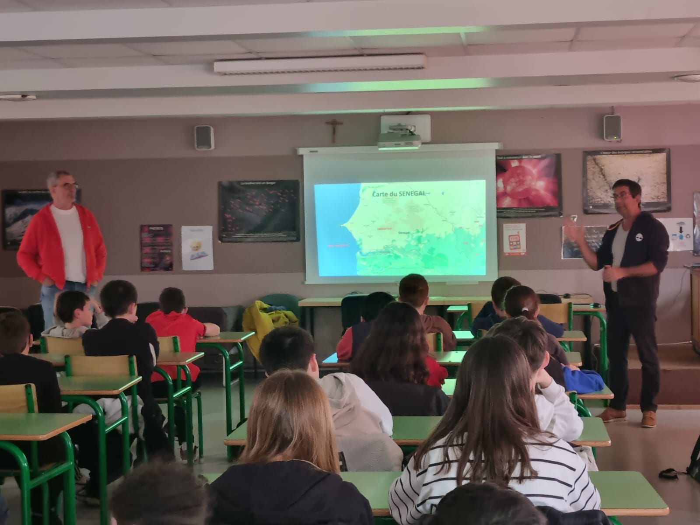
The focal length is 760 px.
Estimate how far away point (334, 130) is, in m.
8.047
